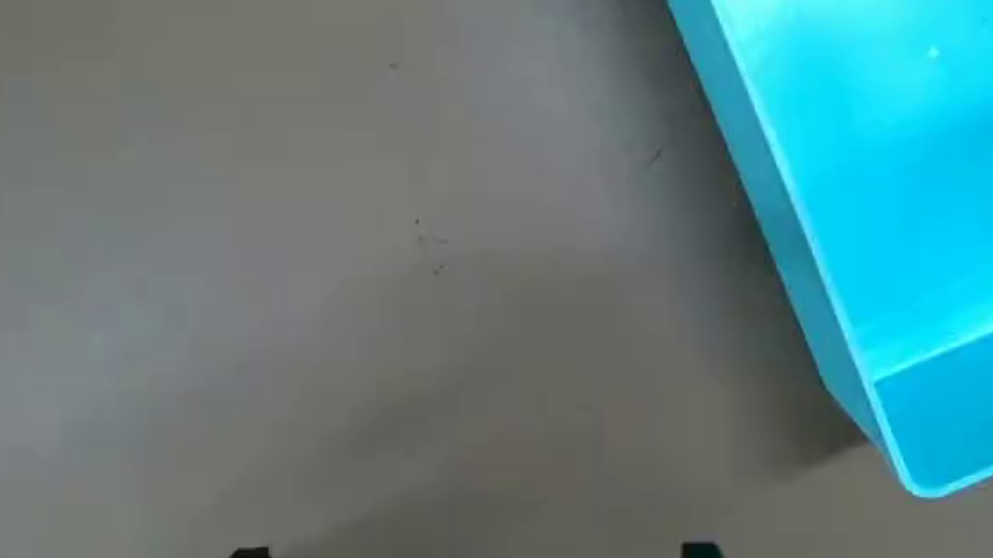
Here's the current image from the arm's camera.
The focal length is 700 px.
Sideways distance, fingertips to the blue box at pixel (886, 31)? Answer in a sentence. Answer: The left/right displacement of the blue box at pixel (886, 31) relative to the tool tip is 19.0 cm right.
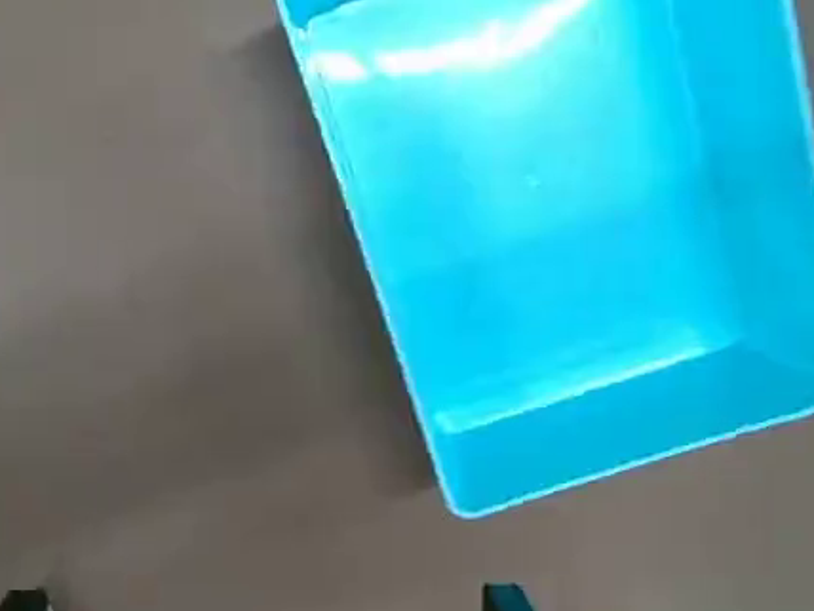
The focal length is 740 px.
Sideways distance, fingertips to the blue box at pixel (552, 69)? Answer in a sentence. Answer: The left/right displacement of the blue box at pixel (552, 69) relative to the tool tip is 15.7 cm right.
